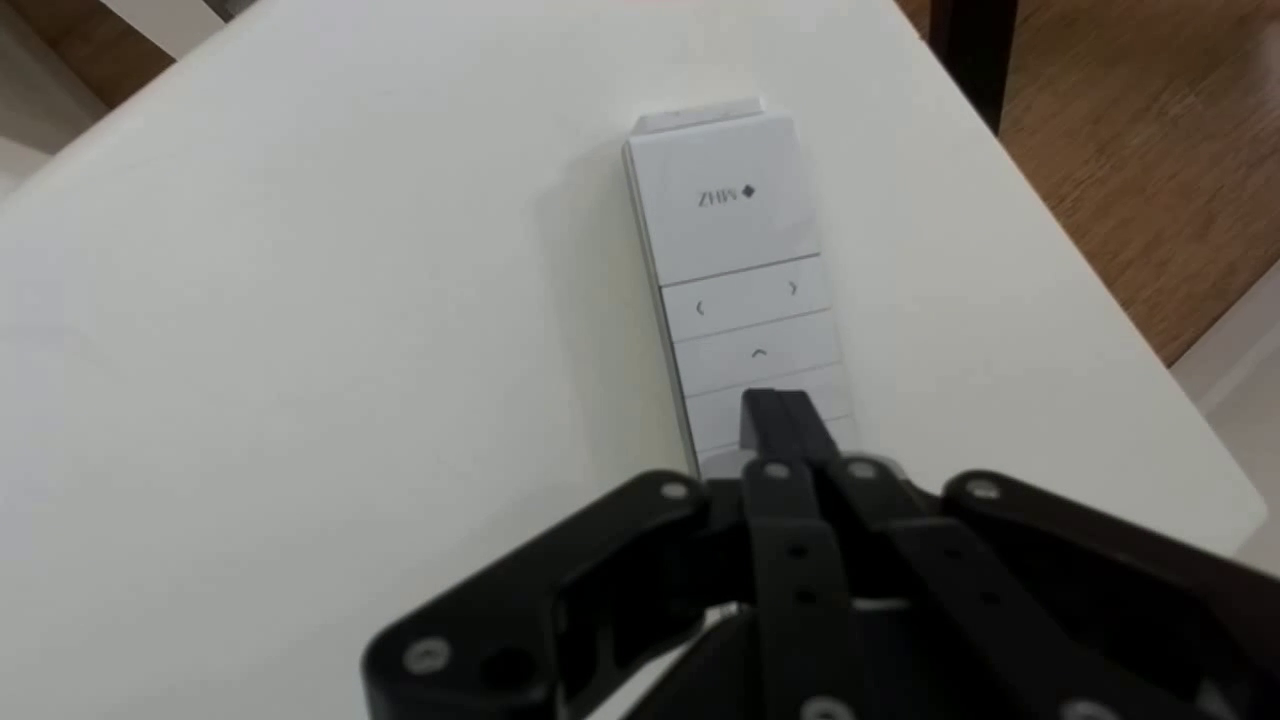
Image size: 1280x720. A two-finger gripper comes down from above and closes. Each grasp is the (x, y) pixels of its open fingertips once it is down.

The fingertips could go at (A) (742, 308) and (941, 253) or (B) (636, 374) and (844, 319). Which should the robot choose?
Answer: B

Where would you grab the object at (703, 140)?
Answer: [[606, 310], [846, 260]]

